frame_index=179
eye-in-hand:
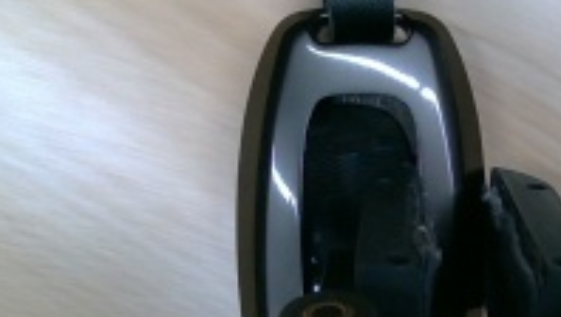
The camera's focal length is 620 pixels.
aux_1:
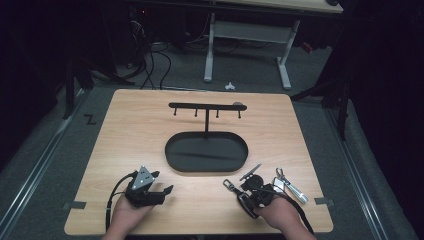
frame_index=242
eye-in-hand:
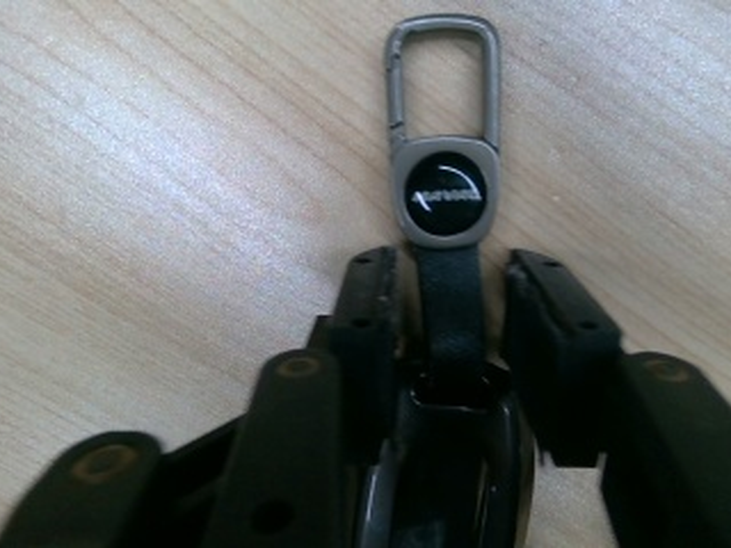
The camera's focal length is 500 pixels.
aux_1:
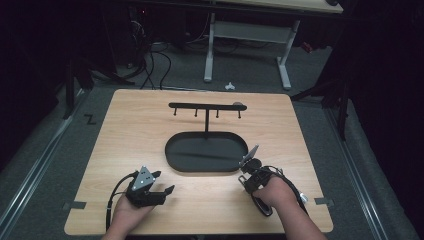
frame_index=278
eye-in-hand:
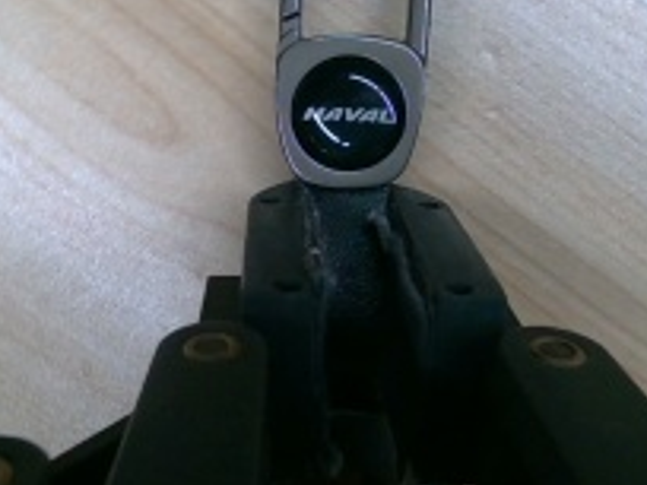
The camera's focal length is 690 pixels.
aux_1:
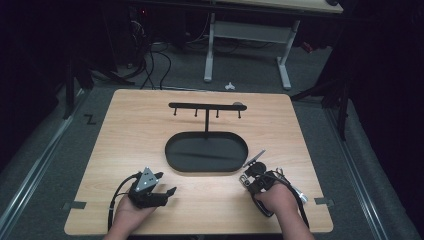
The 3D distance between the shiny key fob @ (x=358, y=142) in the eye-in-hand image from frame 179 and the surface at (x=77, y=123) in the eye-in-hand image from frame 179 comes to 0.059 metres.
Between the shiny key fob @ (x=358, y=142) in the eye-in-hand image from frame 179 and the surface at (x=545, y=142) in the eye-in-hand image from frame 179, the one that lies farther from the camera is the surface at (x=545, y=142) in the eye-in-hand image from frame 179.
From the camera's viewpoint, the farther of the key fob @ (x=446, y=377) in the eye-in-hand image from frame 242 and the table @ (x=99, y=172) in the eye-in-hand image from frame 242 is the table.
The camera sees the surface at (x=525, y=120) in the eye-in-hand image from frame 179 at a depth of 0.111 metres.
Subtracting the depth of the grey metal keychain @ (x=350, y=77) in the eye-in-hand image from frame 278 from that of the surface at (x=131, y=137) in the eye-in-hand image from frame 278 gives 0.026 metres.
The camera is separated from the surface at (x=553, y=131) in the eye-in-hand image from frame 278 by 0.110 metres.
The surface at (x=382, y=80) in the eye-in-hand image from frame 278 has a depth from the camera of 0.083 metres.
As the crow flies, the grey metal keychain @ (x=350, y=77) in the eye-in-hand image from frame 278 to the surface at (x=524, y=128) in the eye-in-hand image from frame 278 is 0.039 metres.
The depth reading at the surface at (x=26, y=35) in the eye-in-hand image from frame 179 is 0.123 metres.
